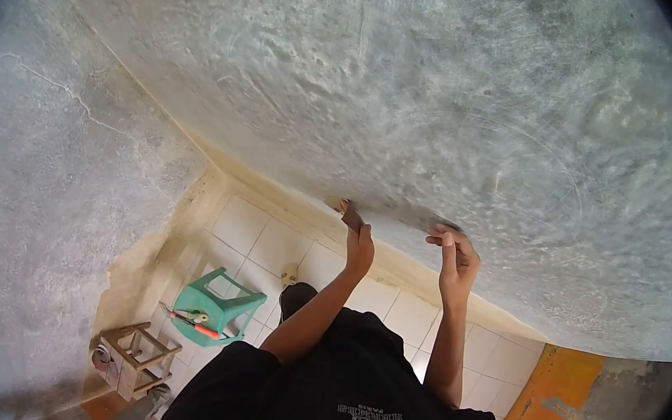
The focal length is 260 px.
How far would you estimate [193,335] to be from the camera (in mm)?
941

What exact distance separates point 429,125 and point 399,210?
24.7cm

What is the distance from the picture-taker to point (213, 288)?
140.2cm

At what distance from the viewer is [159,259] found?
4.047ft

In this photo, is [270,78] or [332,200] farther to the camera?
[332,200]

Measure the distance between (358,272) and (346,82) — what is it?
0.384 meters

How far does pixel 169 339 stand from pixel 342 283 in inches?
64.35

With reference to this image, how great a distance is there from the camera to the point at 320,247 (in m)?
1.527

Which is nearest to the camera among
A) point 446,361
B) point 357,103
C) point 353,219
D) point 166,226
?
point 357,103

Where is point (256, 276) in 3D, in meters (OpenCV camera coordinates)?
(-0.480, 0.402, 1.467)

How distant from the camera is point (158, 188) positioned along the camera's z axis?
0.979 metres

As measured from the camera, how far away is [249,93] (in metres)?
0.333

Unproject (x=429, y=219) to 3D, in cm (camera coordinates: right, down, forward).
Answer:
(15.0, 1.5, 39.1)

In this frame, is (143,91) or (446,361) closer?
(446,361)

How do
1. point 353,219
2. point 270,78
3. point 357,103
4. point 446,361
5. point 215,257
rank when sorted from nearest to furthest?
point 357,103 < point 270,78 < point 446,361 < point 353,219 < point 215,257

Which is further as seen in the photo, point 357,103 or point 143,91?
point 143,91

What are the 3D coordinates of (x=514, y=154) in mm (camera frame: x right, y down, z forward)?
(147, -45, 169)

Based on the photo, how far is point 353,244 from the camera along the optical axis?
53.9 cm

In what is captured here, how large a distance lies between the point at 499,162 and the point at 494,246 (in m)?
0.201

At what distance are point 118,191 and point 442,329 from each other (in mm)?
1147

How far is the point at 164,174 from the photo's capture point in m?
0.973

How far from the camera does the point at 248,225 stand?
151.2 centimetres

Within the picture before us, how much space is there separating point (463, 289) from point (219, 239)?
1.507 meters
